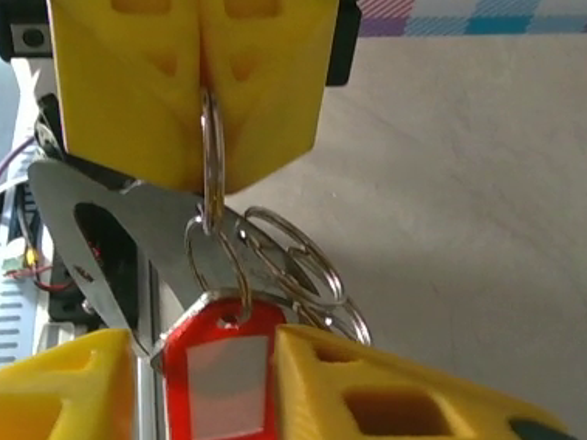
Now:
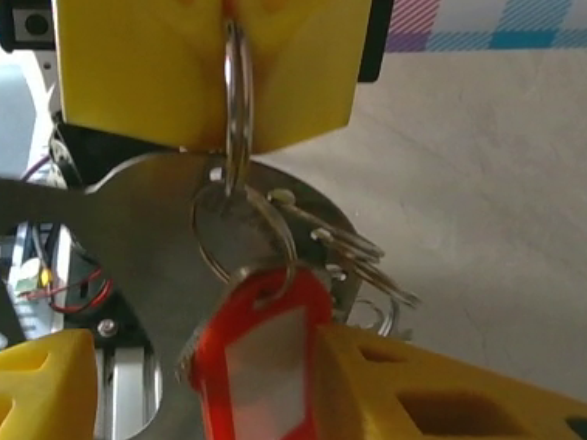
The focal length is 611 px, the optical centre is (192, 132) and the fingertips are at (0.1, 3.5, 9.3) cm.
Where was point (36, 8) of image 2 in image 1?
[33, 23]
